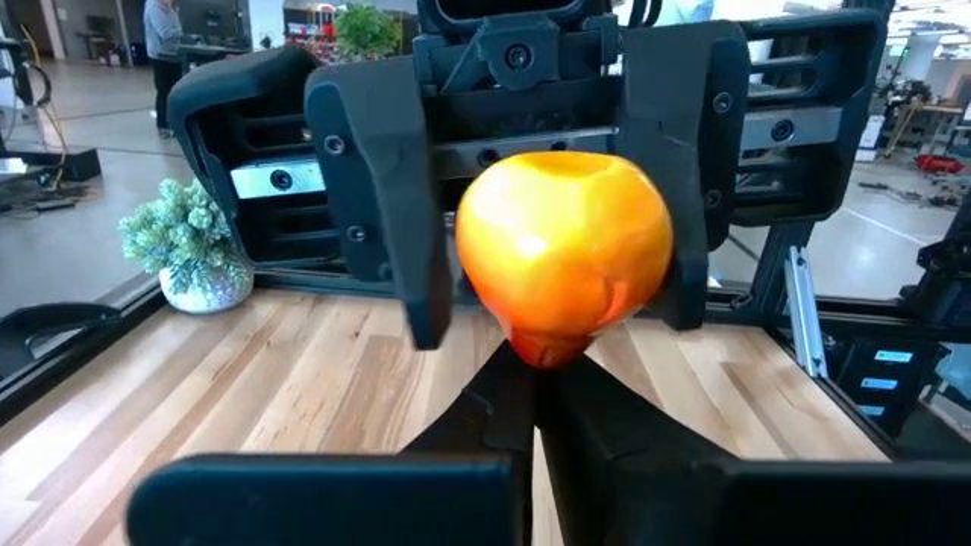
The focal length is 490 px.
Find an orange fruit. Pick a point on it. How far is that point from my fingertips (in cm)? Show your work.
Where the fingertips would meet: pixel (534, 362), depth ~ 11.0 cm
Orange fruit: pixel (565, 254), depth ~ 7.1 cm
Ahead = object depth - fingertip depth = 7.1 - 11.0 = -3.9 cm
Right of the fingertips ~ 0.1 cm
Down from the fingertips ~ -2.2 cm
Total distance = sqrt(ahead**2 + right**2 + down**2) = sqrt((-3.9)**2 + 0.1**2 + (-2.2)**2) = 4.5 cm
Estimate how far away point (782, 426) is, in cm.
44.9
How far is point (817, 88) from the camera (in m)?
0.141
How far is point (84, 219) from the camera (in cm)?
316.0
